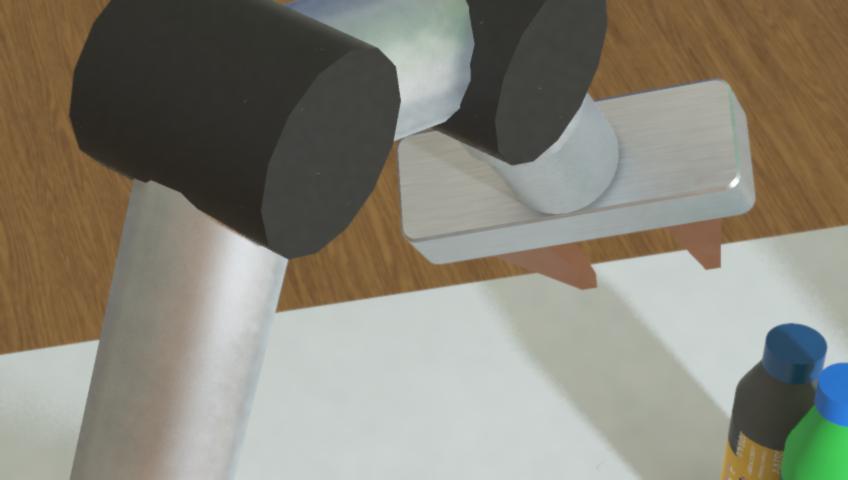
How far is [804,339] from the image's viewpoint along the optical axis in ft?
3.882

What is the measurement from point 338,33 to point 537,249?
32.4 cm

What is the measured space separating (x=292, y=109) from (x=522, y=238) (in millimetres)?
300

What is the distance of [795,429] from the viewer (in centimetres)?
114.8

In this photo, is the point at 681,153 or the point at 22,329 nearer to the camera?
the point at 681,153

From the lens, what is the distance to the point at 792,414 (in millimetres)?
1182

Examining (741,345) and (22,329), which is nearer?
(741,345)

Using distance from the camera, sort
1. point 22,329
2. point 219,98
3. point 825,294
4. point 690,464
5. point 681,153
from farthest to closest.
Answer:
point 22,329 > point 825,294 > point 690,464 > point 681,153 > point 219,98

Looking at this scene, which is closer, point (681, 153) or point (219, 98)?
point (219, 98)

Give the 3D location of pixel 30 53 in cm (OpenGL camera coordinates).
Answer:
(-50.5, 23.9, -312.9)

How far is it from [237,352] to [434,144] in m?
0.254

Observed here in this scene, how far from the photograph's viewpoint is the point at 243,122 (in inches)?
28.93

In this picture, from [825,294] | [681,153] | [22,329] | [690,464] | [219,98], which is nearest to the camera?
[219,98]

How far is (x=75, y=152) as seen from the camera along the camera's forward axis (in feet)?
9.749

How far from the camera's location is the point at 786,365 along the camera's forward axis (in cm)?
117.1

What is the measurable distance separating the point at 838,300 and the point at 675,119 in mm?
433

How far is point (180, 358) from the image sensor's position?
781mm

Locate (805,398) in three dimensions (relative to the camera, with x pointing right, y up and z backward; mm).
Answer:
(185, -77, -1182)

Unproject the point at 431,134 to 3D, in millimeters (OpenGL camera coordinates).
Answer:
(3, 44, -1023)

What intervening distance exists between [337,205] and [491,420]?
542 millimetres

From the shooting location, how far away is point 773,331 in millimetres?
1187

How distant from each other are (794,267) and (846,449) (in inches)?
11.92

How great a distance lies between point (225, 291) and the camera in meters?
0.774
